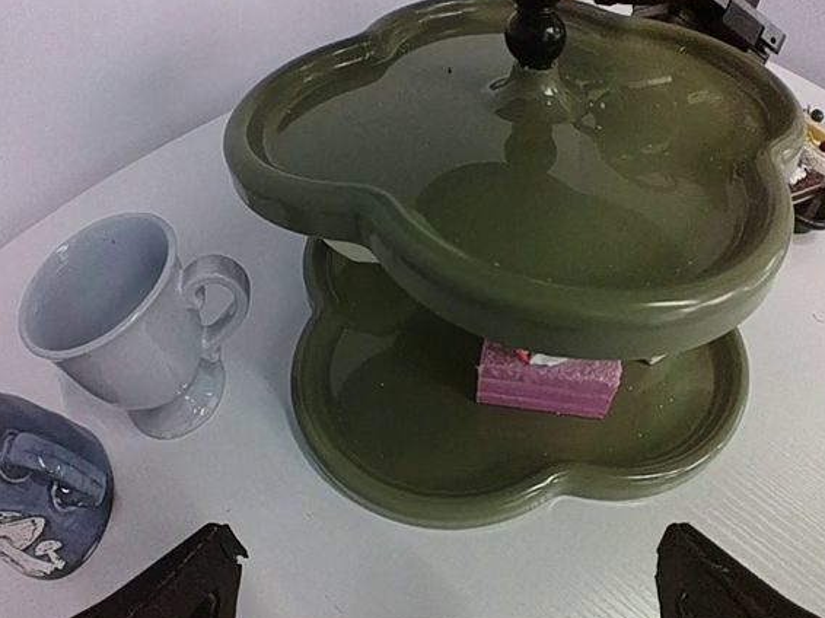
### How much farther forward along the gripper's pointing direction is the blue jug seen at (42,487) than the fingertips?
48 millimeters

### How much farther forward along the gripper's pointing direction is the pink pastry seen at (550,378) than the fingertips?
122 millimeters

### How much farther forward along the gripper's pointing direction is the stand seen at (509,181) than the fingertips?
101 millimeters

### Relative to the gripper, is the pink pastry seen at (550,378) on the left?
no

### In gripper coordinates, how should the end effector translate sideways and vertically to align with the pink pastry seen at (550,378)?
right: 45 millimeters and down: 37 millimeters

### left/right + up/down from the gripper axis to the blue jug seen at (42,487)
left: 185 millimeters and down: 57 millimeters

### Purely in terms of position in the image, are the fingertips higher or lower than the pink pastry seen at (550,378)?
lower

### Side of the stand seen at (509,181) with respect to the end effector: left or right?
right

